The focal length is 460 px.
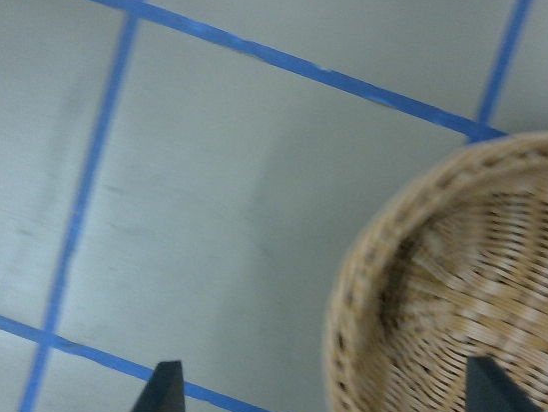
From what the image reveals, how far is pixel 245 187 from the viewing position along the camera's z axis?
312 mm

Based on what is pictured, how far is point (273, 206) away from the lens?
313mm

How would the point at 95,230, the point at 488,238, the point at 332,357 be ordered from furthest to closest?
the point at 95,230, the point at 488,238, the point at 332,357

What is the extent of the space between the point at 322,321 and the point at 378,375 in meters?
0.050

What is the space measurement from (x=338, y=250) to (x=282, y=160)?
72mm

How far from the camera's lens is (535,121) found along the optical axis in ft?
0.977

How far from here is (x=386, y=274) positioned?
0.307 m

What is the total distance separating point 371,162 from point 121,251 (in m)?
0.181

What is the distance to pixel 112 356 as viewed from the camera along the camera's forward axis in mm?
335

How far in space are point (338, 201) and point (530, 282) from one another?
0.136m

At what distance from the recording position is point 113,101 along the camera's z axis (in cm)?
31.0

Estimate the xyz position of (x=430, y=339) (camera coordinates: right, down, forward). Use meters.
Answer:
(0.104, 0.089, 0.307)

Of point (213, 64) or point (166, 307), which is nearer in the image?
point (213, 64)

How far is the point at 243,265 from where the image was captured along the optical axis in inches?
12.59

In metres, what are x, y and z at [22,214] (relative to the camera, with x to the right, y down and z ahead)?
(-0.173, 0.006, 0.325)

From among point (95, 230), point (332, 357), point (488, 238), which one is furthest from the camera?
point (95, 230)

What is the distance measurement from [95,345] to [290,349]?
5.48 inches

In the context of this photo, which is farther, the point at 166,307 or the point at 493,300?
the point at 166,307

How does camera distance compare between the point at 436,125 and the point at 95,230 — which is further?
the point at 95,230

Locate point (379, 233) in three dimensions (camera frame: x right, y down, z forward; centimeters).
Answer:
(5.6, 1.4, 24.3)

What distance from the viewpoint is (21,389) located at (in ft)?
1.126

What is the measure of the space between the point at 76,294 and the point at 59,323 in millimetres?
25

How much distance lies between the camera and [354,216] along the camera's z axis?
0.310 m
